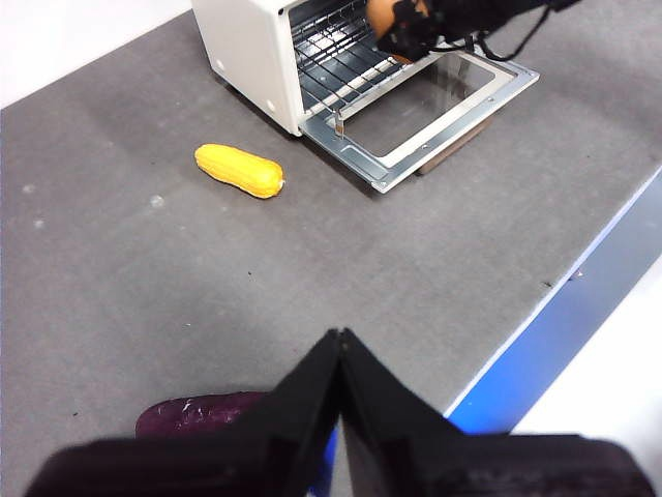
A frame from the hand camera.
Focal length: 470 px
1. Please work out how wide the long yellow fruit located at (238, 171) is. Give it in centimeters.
about 4.6 centimeters
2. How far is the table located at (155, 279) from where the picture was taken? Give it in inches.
about 21.3 inches
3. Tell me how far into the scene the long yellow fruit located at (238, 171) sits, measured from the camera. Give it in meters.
about 0.578 meters
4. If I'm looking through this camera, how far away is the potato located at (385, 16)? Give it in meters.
about 0.495 meters
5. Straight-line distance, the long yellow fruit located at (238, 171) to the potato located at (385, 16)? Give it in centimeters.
about 24.2 centimeters
